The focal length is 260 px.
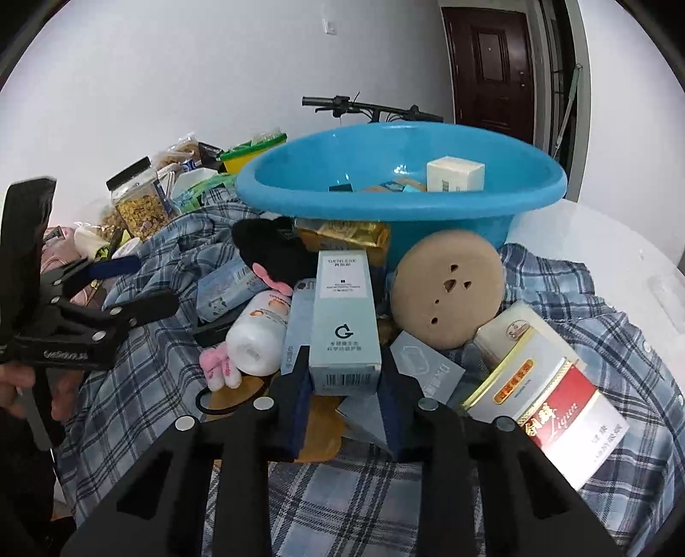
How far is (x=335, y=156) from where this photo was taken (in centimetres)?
36.1

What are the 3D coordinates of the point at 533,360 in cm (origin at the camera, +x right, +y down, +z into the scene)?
(9.4, 3.6, 10.0)

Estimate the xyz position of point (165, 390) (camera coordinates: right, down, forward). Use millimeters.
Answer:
(-151, 89, 177)

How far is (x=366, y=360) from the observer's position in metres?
0.096

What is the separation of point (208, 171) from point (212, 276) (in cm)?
33.6

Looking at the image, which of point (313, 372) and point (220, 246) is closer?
point (313, 372)

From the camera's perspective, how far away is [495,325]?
15.0 centimetres

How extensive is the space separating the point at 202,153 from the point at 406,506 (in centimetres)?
78.2

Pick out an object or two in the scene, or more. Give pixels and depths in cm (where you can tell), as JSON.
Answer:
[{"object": "white cylindrical bottle", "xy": [257, 334], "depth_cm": 14.1}, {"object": "glossy red-and-white box", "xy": [552, 399], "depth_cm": 8.6}, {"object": "small cream box", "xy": [455, 173], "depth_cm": 26.4}, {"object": "pink plush charm", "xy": [218, 364], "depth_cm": 15.6}, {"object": "round tan disc", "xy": [447, 288], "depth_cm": 15.4}, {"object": "table", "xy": [620, 265]}]

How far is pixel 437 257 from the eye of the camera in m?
0.146

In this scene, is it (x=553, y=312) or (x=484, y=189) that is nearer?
(x=553, y=312)

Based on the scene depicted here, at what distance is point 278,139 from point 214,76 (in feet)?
1.592

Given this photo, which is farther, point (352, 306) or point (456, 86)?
point (456, 86)

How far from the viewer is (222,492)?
1.59 inches

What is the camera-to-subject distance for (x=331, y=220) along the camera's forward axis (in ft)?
0.467

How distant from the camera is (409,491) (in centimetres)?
10.5

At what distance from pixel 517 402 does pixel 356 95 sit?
1.551 m

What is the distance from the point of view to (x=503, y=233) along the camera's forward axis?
188 millimetres
